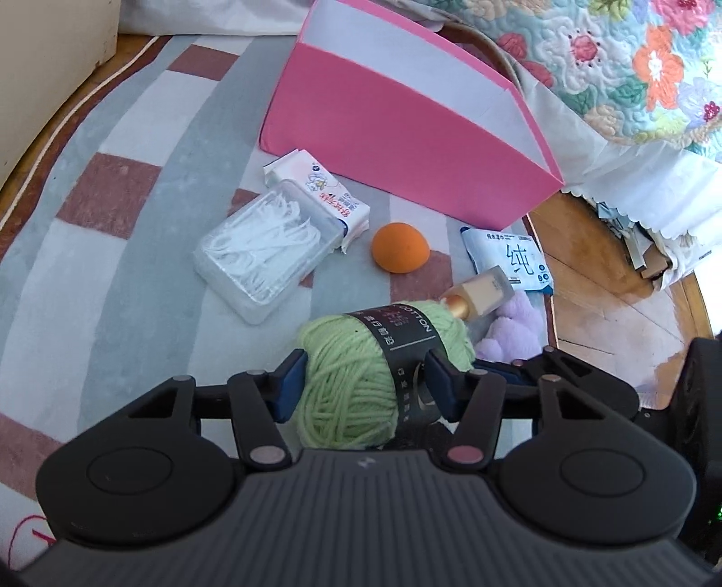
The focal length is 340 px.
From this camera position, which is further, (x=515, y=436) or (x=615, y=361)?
(x=615, y=361)

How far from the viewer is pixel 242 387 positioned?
8.9 centimetres

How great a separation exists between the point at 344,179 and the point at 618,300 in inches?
23.92

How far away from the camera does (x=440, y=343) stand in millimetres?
171

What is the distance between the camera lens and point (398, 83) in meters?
0.210

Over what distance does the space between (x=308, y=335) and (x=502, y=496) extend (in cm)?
12.0

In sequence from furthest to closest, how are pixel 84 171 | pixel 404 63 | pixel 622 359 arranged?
pixel 622 359, pixel 404 63, pixel 84 171

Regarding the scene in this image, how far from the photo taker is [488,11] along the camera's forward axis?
32.5 centimetres

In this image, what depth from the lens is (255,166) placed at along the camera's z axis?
257 millimetres

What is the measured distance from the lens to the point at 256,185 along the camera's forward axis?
0.818 feet

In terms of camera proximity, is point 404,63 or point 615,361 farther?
point 615,361

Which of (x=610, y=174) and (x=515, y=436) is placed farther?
(x=610, y=174)

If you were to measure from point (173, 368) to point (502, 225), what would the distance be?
0.346 m

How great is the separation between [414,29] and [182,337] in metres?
0.405

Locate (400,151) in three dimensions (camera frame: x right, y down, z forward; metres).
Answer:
(0.031, -0.107, 0.267)

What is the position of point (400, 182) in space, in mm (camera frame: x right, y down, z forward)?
(33, -89, 302)

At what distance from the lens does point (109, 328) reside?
155 mm

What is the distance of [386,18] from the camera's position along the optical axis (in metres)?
0.312

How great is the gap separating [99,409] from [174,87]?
0.943 ft

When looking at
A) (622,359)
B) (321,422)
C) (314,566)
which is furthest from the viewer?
(622,359)

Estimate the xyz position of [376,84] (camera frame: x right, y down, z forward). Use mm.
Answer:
(9, -138, 211)

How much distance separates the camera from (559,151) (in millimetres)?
448

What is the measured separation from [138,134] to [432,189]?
0.888 ft
